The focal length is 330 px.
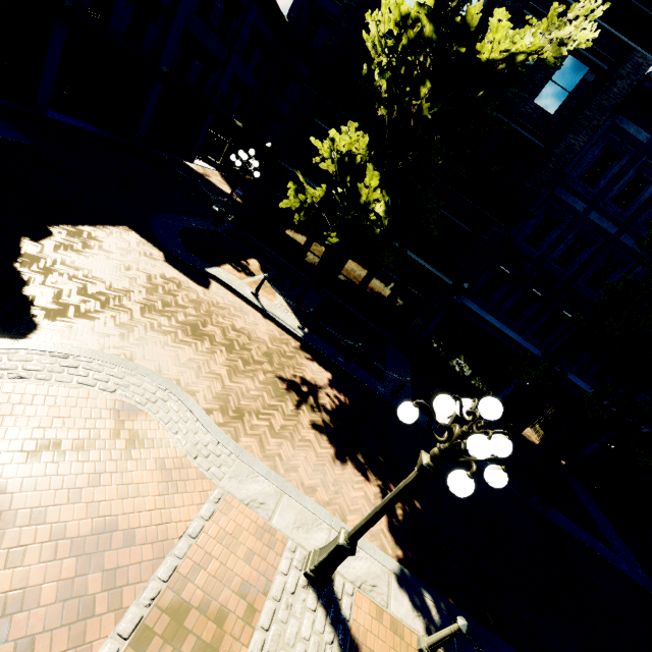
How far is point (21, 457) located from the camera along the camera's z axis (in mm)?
3957

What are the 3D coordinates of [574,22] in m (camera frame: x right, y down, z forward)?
(5.91, -7.22, 7.77)

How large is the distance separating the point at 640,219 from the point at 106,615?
1966cm

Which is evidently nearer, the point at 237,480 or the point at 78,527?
the point at 78,527

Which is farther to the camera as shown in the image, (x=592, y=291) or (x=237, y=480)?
(x=592, y=291)

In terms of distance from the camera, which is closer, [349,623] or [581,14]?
[349,623]

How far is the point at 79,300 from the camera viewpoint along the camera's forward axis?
22.0 ft

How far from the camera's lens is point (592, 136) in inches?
507

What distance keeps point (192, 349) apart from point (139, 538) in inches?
162

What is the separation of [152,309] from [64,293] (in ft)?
5.48

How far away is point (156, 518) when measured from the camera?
13.9ft

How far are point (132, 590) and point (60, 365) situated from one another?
140 inches

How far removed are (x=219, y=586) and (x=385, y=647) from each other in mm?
2567

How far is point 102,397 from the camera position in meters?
5.25

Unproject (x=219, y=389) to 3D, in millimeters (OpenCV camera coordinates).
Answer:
(-2263, 1353, 6930)

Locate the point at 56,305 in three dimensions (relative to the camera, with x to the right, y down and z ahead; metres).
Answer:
(-5.16, -0.40, 6.25)

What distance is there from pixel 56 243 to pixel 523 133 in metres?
16.3

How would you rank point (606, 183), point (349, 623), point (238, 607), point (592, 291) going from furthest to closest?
point (592, 291) > point (606, 183) > point (349, 623) > point (238, 607)

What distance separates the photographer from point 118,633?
127 inches

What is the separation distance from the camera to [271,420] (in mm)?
7090

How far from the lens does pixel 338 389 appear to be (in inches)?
386

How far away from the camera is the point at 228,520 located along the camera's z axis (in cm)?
473

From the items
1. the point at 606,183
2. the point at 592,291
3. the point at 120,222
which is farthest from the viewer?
the point at 592,291
